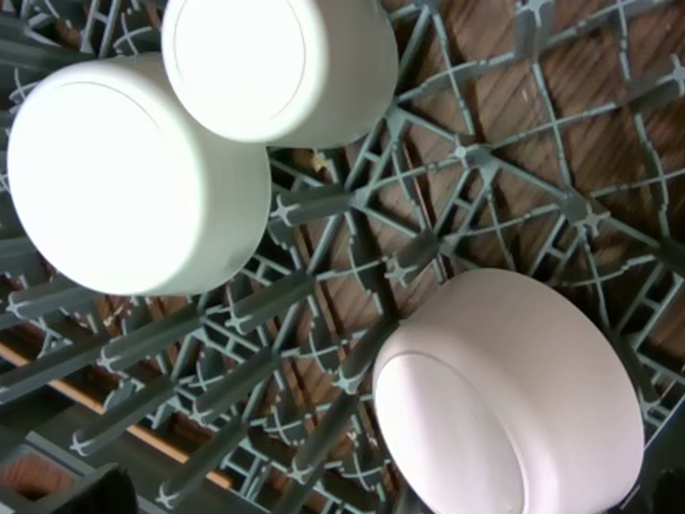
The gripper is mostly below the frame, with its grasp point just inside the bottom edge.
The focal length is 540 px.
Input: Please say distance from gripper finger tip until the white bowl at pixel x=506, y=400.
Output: Right now, the white bowl at pixel x=506, y=400 is 3.8 inches from the gripper tips.
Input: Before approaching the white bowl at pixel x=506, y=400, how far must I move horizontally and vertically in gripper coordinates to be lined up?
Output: To center the white bowl at pixel x=506, y=400 on the tool axis, the gripper moves 1.5 inches to the right and 1.5 inches down.
